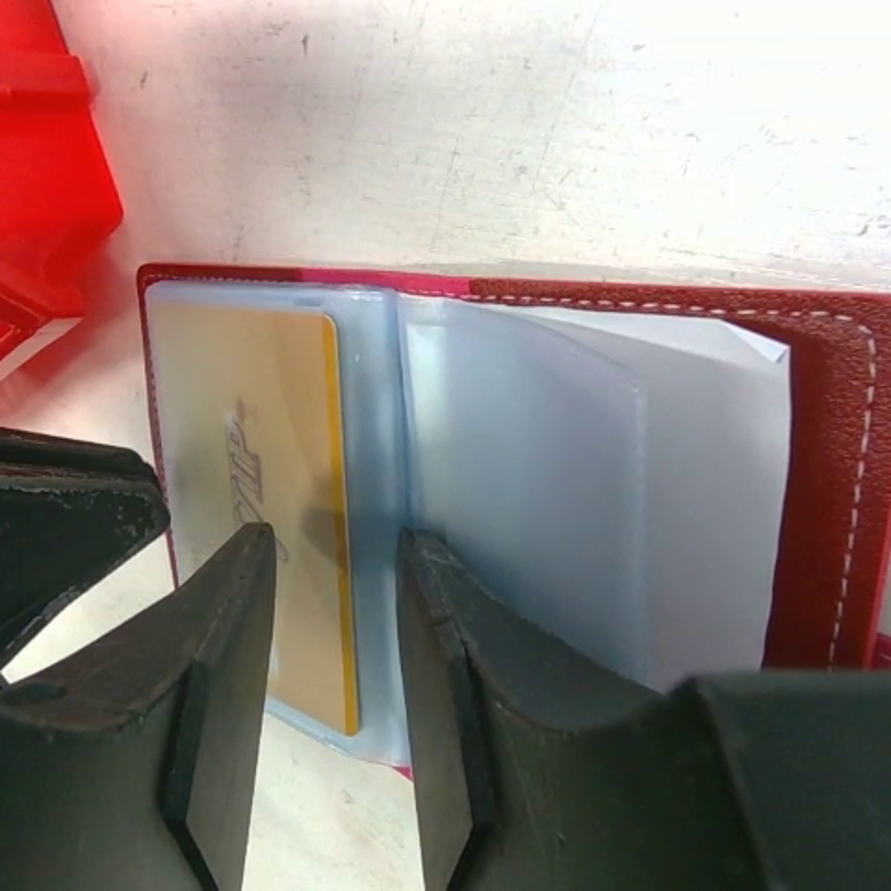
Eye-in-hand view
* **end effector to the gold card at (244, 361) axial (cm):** 3.1
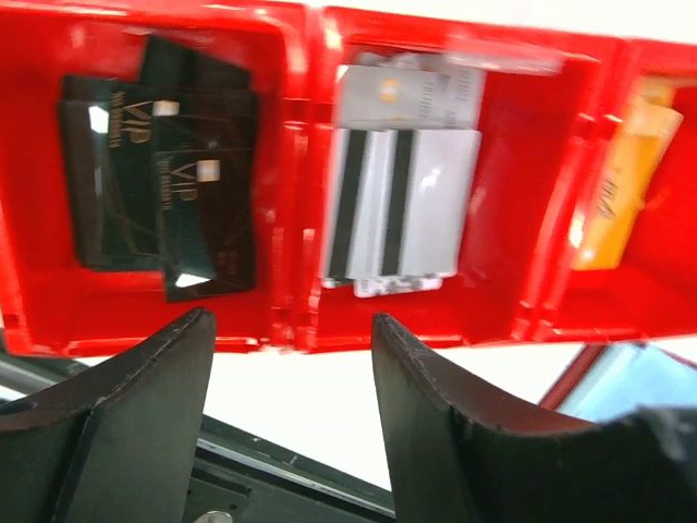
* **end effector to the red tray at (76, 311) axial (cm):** 5.9
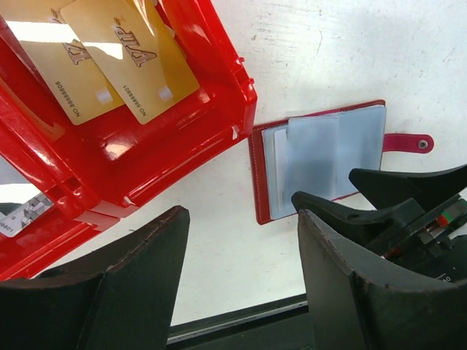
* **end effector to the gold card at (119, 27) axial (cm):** 12.7
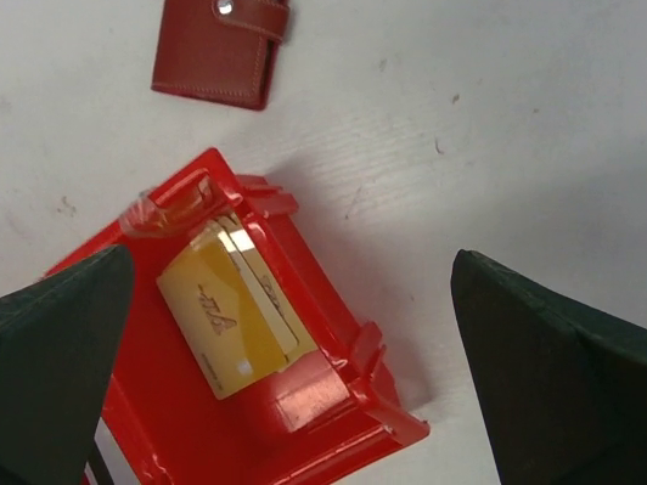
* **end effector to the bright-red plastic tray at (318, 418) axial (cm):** 1.6
